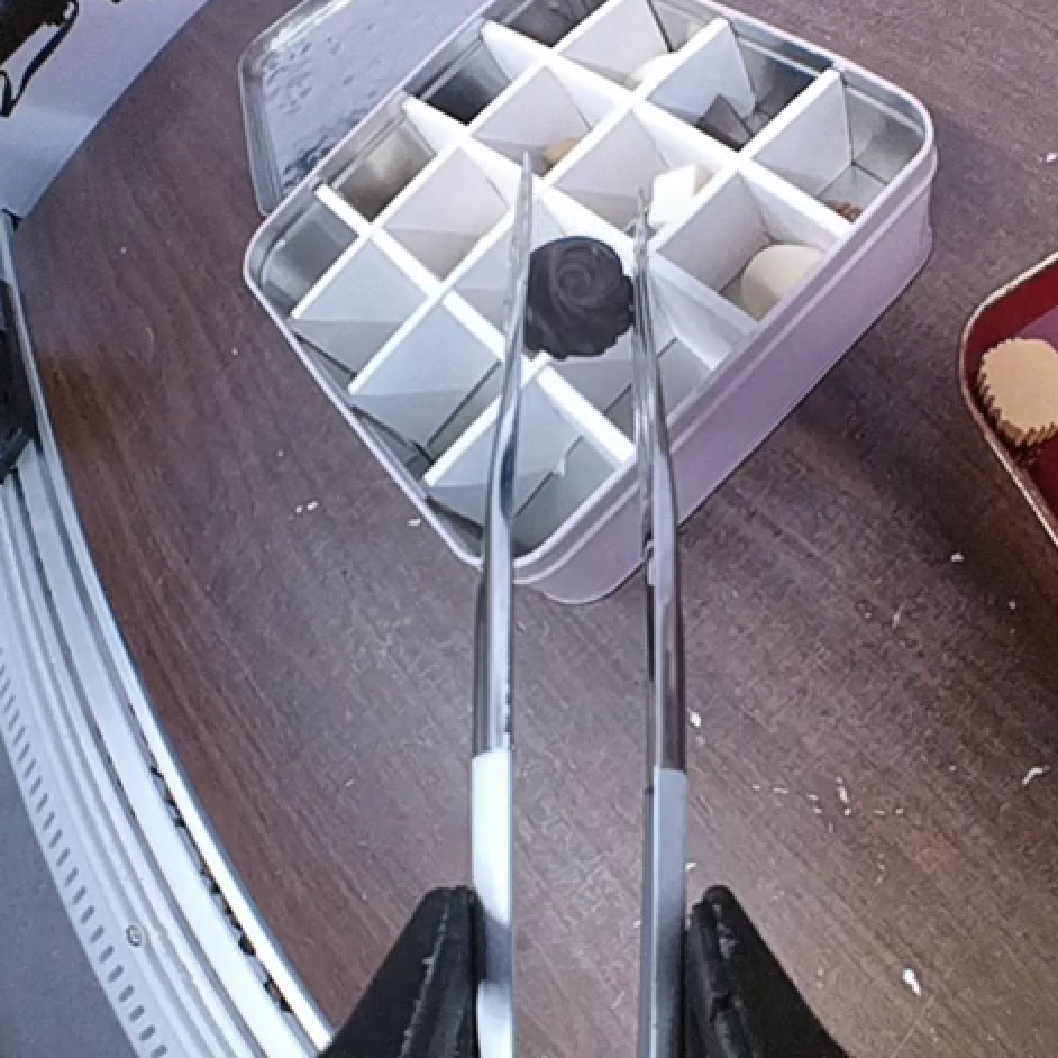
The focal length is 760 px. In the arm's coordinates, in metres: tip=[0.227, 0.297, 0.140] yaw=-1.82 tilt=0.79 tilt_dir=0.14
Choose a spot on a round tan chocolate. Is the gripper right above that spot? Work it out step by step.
Round tan chocolate: pixel (1029, 389)
Spot straight below the gripper: (737, 820)
Offset right in the picture ≈ 0.097 m
Offset up in the picture ≈ 0.110 m
Picture right, in the arm's axes = (cos(yaw), sin(yaw)) = (cos(-1.82), sin(-1.82)) = (-0.247, -0.969)
Picture up, in the arm's axes = (-sin(yaw), cos(yaw)) = (0.969, -0.247)
Move = offset right · picture right + offset up · picture up = 0.097 · (-0.247, -0.969) + 0.110 · (0.969, -0.247) = (0.083, -0.121) m
Goal = tip + move = (0.227, 0.297) + (0.083, -0.121) = (0.310, 0.176) m
Length of the move = √(0.083² + (-0.121)²) = 0.147 m
Lined up (within 0.02 m)? 0.147 ≥ 0.02, so no
